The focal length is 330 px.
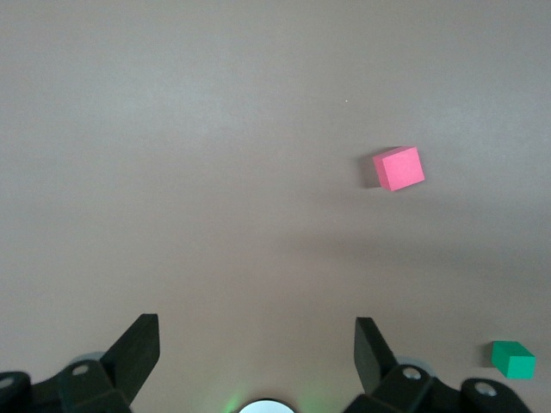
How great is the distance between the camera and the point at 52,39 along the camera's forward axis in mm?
584

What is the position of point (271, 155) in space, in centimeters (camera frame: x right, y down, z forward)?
(-1.2, -10.1, 61.7)

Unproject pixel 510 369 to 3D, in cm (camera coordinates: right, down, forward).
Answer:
(45.0, 30.9, 64.2)

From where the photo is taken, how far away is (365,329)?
136mm

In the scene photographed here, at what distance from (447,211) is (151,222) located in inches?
22.34

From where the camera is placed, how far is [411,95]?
1.939 feet

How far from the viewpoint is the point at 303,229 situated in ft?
2.113

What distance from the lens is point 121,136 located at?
24.21 inches

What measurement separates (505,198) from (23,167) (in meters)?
0.917

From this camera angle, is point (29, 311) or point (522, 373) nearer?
point (522, 373)

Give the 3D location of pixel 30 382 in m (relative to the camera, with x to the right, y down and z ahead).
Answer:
(-0.077, 0.053, 0.102)

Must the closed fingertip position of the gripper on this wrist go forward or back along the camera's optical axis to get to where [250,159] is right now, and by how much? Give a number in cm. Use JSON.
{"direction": "forward", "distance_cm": 45.5}

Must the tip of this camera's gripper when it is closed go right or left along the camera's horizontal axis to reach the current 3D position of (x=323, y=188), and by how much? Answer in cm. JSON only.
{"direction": "right", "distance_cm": 9.5}

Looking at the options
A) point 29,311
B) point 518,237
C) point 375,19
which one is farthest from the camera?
point 29,311

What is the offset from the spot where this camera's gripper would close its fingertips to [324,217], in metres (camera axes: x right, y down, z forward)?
(0.098, -0.049, 0.474)

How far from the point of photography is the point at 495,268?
652mm

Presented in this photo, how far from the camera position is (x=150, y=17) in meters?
0.574

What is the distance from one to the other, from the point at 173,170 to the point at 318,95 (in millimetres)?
301

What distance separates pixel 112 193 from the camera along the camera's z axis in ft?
2.089

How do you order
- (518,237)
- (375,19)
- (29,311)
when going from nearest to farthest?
(375,19) → (518,237) → (29,311)

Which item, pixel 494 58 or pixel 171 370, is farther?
pixel 171 370

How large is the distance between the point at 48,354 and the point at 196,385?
0.324 meters

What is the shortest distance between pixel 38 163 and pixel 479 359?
96.6cm

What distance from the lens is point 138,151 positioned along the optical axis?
0.620m

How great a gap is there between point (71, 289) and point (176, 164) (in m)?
0.347

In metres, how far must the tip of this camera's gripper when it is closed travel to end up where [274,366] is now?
0.605

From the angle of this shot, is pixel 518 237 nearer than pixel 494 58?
No
